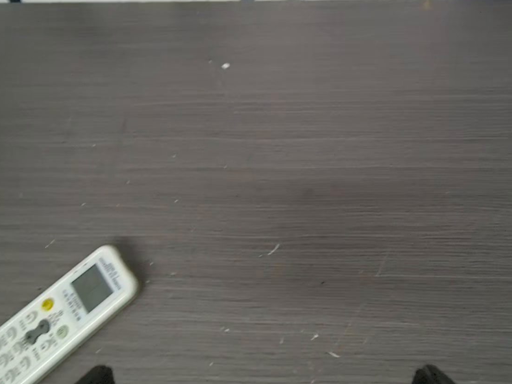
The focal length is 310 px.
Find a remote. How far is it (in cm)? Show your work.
Pixel: (22, 351)
Opposite edges: (22, 309), (63, 359)
Apparent size = sqrt((63 - 22)**2 + (359 - 309)**2) = 65 px
True size ~ 5.1 cm
Distance = focal length * true size / apparent size = 310 * 5.1 / 65 = 24.3 cm
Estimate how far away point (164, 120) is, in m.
0.333
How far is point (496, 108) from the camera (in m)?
0.322
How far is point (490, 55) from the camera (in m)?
0.350
